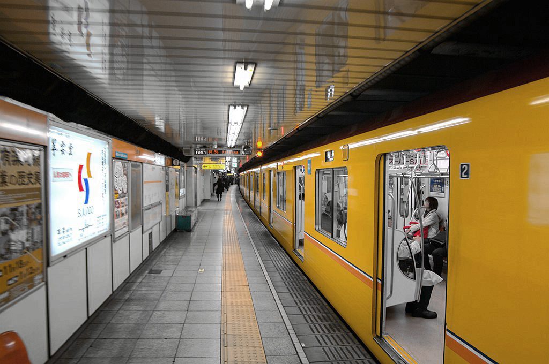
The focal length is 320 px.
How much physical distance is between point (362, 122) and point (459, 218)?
209 centimetres

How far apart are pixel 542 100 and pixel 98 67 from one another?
3.22 metres

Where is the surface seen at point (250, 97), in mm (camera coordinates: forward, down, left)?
(3943, -1032, 298)

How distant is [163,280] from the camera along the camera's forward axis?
5.63 metres

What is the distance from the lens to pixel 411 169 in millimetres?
5828

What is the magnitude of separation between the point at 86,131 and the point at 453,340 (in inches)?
161

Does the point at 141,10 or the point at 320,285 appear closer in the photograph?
the point at 141,10

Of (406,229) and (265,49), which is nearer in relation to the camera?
(265,49)

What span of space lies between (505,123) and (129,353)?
3769 millimetres

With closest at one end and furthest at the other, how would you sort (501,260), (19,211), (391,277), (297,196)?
(501,260) < (19,211) < (391,277) < (297,196)

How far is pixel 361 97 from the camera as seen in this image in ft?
10.5

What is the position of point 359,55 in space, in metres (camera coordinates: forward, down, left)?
(2.40, -0.94, -0.63)

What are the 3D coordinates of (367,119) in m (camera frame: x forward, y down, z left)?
(3.84, -0.74, -1.11)

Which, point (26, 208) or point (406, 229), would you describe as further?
point (406, 229)

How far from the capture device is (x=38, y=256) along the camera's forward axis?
2795 mm

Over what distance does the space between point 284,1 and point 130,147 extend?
4501 mm

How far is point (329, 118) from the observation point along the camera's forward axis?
13.9 feet

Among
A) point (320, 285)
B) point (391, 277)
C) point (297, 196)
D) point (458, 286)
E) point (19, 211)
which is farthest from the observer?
point (297, 196)

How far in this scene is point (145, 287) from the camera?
525 cm

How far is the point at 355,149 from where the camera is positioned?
379 centimetres

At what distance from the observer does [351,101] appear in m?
3.34

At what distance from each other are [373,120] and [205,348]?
307 centimetres

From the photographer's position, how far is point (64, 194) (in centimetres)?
323
